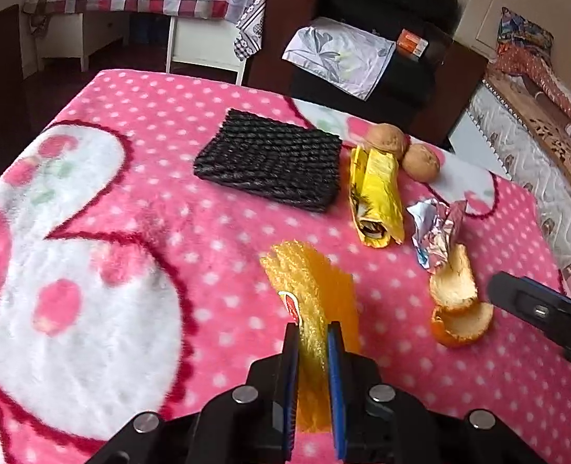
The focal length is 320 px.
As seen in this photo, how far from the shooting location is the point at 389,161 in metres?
0.243

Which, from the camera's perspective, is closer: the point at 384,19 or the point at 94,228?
the point at 94,228

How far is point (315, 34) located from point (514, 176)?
879 mm

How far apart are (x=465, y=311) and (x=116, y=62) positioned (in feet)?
6.202

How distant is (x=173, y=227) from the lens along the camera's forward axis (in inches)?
7.23

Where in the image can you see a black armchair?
(380,32)

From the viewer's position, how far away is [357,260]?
0.200 m

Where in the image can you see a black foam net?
(270, 161)

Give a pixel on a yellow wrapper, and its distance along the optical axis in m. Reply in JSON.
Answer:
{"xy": [375, 200], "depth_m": 0.207}

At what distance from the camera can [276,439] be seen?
0.062 m

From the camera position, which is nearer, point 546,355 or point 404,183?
point 546,355

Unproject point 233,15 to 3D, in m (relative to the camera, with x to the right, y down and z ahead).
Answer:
(-0.227, -0.873, 1.085)

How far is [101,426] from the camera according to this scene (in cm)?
10.4

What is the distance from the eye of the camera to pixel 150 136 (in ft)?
0.769

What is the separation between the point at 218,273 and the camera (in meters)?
0.171

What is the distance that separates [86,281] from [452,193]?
0.998ft

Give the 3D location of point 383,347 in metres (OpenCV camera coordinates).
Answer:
(0.053, 0.064, 0.164)

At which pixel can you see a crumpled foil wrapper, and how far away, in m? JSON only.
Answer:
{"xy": [438, 226], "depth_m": 0.205}

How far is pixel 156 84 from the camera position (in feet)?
0.904

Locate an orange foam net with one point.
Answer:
(317, 290)

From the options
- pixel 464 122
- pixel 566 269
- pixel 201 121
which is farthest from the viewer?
pixel 464 122

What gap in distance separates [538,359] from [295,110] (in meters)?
0.299
